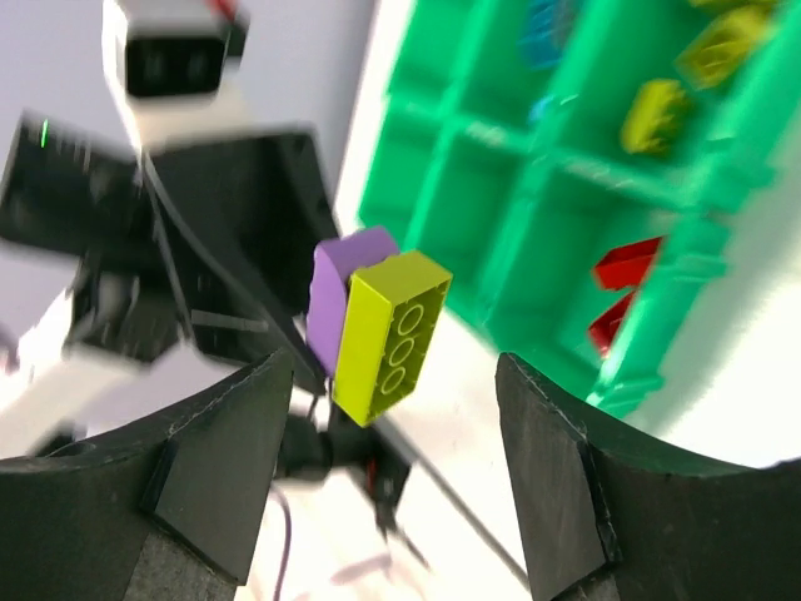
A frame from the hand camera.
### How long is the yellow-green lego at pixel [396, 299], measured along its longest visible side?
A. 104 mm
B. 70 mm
B. 70 mm

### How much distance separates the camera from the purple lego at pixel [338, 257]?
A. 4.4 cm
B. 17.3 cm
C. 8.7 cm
B. 17.3 cm

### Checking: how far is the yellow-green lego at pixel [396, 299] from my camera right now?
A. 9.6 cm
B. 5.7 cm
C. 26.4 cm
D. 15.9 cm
D. 15.9 cm

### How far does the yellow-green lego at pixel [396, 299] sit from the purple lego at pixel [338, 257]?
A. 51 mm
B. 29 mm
B. 29 mm

